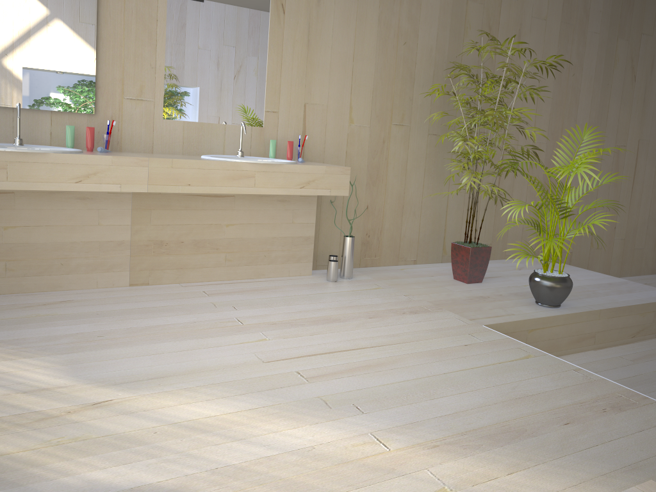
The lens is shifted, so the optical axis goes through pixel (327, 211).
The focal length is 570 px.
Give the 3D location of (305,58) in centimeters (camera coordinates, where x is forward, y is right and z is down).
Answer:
(379, -15, -103)

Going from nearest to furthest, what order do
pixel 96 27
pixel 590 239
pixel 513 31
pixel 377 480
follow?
pixel 377 480, pixel 96 27, pixel 513 31, pixel 590 239

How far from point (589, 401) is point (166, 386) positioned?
160 centimetres

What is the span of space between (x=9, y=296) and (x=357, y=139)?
239 centimetres

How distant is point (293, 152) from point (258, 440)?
2387 mm

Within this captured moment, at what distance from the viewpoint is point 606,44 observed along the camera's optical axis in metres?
5.29

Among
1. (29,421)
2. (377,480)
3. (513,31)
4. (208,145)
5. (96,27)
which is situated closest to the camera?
(377,480)

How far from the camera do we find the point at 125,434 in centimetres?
171

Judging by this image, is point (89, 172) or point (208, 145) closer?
point (89, 172)

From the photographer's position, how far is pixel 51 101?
3068 mm

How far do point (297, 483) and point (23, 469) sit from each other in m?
0.73

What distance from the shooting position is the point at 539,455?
176 cm

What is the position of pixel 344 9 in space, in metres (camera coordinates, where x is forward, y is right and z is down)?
(3.89, 0.12, -1.39)

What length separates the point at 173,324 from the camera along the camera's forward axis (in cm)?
272

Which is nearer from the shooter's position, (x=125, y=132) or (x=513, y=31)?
(x=125, y=132)

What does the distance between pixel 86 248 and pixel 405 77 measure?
8.22 ft

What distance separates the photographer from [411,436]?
1821 millimetres

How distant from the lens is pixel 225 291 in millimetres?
3356

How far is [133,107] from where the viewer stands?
3302mm

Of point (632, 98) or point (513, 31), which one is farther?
point (632, 98)

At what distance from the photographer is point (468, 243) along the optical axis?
4.04 m

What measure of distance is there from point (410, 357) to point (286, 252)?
4.84ft

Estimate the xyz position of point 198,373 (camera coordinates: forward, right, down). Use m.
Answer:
(2.18, -0.50, 0.62)
